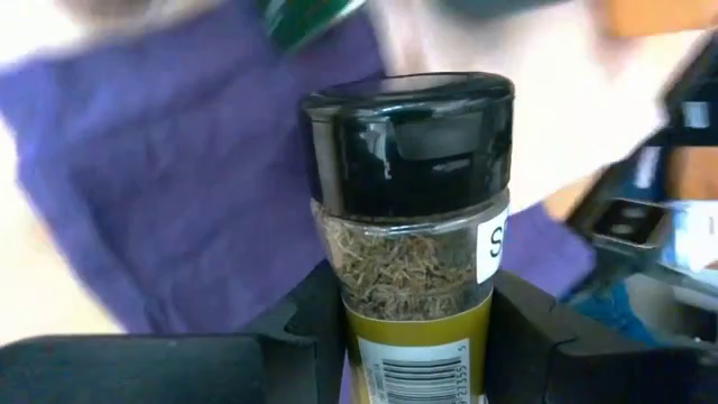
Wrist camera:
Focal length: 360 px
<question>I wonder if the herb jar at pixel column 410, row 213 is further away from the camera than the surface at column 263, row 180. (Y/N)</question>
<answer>N.</answer>
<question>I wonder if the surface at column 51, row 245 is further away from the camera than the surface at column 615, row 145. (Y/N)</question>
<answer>N.</answer>
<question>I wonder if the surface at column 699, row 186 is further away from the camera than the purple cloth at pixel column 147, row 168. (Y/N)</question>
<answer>Y.</answer>
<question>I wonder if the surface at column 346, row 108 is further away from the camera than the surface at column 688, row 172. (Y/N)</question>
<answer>N.</answer>
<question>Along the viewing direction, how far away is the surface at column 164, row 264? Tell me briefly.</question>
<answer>That's 0.133 m.</answer>
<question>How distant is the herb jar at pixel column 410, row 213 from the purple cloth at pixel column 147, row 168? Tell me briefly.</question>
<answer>Looks like 0.100 m.</answer>
